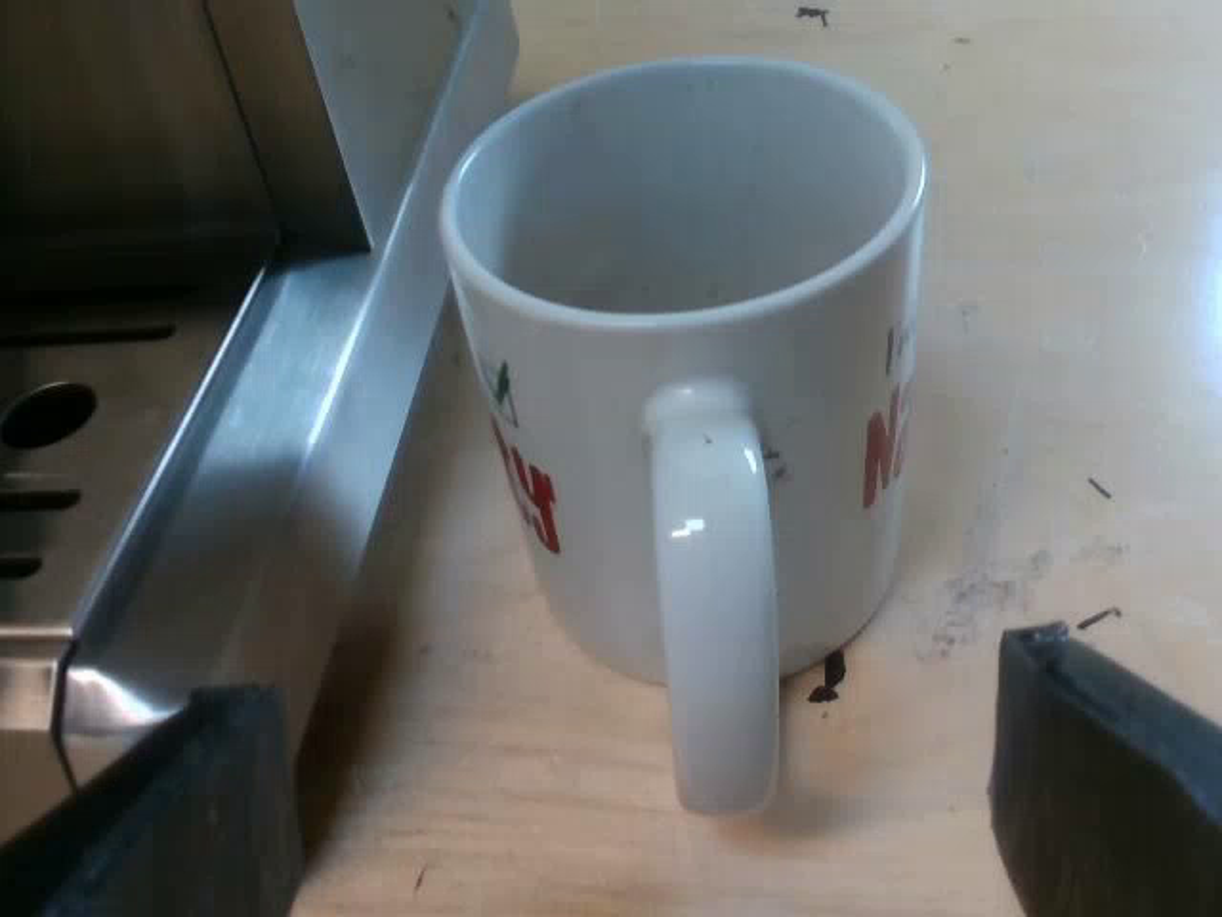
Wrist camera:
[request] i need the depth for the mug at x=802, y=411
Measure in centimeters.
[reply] about 18.6 centimeters
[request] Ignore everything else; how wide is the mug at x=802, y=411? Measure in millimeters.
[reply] about 76 millimeters
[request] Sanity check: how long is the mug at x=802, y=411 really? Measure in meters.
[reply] about 0.121 meters
